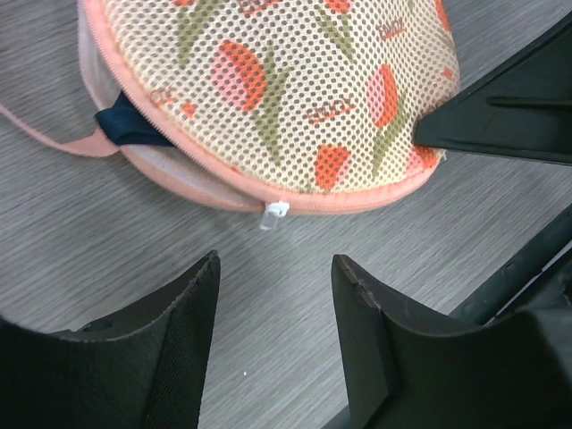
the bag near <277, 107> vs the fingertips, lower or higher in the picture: higher
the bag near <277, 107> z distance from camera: 5.8 inches
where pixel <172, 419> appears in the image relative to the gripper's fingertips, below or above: below
